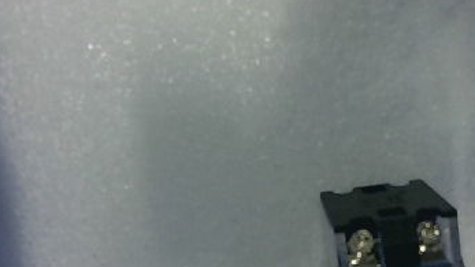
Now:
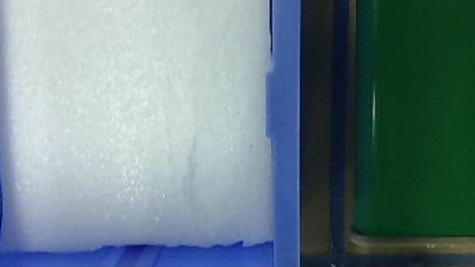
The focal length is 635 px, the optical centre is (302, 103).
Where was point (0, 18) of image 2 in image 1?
[0, 164]
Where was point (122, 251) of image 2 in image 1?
out of view
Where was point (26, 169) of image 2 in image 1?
out of view
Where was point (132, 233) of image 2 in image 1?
out of view
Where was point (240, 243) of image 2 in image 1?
out of view
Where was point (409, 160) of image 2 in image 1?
out of view
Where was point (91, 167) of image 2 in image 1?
out of view
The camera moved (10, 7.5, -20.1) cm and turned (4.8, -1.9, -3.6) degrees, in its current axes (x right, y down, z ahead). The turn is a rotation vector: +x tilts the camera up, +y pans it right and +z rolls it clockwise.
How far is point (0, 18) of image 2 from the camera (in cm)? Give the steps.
Match in image 1: (0, 164)
Lens distortion: small
Corrected for the turn = (0, 164) rotated by (-4.8, 1.9, 3.6) degrees = (18, 198)
Disparity in y = 198 − 18 = 180 px
Pixels from centre = 198 − 103 = 95 px
Depth = (focal length × move down − pixels from centre × move ahead) ÷ disparity = (635 × 7.5 − 95 × (-20.1)) ÷ 180 = (4762.5 − (-1909.5)) ÷ 180 = 6672 ÷ 180 = 37.1 cm
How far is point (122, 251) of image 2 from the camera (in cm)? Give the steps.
Match in image 1: out of view, so can't triangulate
Estimated depth ≈ 39.3 cm
